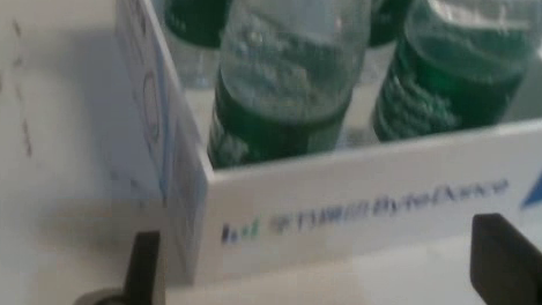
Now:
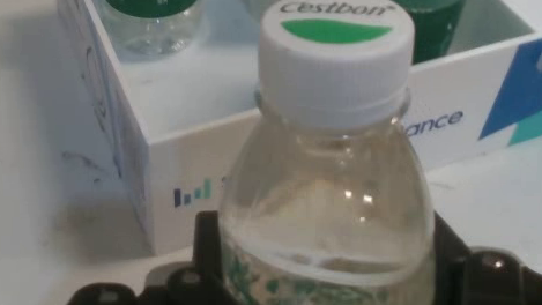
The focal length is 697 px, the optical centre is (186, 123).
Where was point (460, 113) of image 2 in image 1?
[505, 182]
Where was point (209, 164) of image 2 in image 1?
[261, 204]
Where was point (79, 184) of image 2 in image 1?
[123, 203]
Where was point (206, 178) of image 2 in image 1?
[255, 219]
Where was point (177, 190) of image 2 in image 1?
[226, 226]
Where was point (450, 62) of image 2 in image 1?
[506, 133]
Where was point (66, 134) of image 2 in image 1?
[114, 153]
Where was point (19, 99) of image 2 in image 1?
[71, 113]
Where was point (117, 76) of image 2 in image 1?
[181, 108]
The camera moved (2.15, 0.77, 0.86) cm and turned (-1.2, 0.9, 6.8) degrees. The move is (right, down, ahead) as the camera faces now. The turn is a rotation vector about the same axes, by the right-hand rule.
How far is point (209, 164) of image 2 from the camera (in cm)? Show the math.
Match in image 1: (261, 204)
Lens distortion: small
Corrected for the turn = (261, 204) rotated by (1.2, -0.9, -6.8) degrees = (258, 180)
Disparity in x = 258 - 209 = 49 px
Pixels from centre = 258 - 186 = 72 px
Depth = (focal length * move right - pixels from centre * move ahead) / disparity = (697 * 2.15 - 72 * 0.86) / 49 = (1498.55 - 61.92) / 49 = 1436.63 / 49 = 29.3 cm
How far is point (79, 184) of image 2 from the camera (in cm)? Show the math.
Match in image 1: (123, 203)
Lens distortion: small
Corrected for the turn = (123, 203) rotated by (1.2, -0.9, -6.8) degrees = (121, 196)
Disparity in x = 121 - 79 = 42 px
Pixels from centre = 121 - 186 = -65 px
Depth = (focal length * move right - pixels from centre * move ahead) / disparity = (697 * 2.15 - (-65) * 0.86) / 42 = (1498.55 - (-55.9)) / 42 = 1554.45 / 42 = 37.0 cm
